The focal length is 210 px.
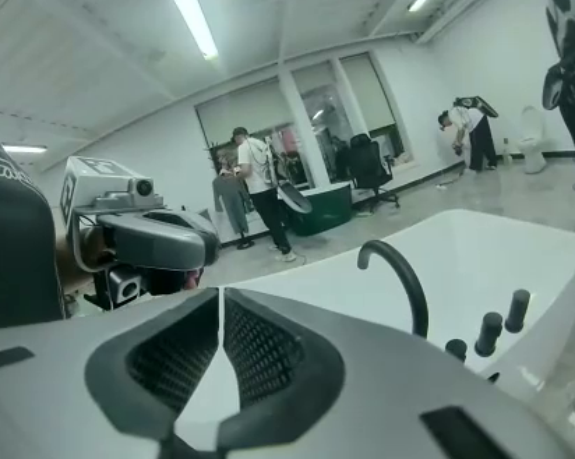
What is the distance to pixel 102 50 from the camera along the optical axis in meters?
1.089

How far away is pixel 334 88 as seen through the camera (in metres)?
3.263

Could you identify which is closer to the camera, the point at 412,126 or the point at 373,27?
the point at 373,27

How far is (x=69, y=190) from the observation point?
0.414 ft

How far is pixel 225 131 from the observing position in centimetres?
318.9

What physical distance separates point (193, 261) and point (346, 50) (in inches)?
173.33

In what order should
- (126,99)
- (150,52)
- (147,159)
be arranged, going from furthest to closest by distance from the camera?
(147,159), (126,99), (150,52)

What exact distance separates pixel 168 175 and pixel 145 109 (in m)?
1.230

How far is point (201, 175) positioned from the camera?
3.237m

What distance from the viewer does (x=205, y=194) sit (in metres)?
3.317

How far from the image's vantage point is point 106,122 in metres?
2.441

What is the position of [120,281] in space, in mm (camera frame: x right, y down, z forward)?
(-146, 55, 153)

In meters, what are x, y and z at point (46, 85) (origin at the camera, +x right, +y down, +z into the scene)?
(-2.623, -1.533, 0.977)

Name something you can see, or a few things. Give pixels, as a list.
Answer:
- faucet [416,293]

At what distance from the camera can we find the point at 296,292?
0.985m

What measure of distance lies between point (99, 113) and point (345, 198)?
13.395ft

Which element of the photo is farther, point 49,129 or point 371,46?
point 371,46

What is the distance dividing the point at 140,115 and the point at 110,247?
12.513 feet
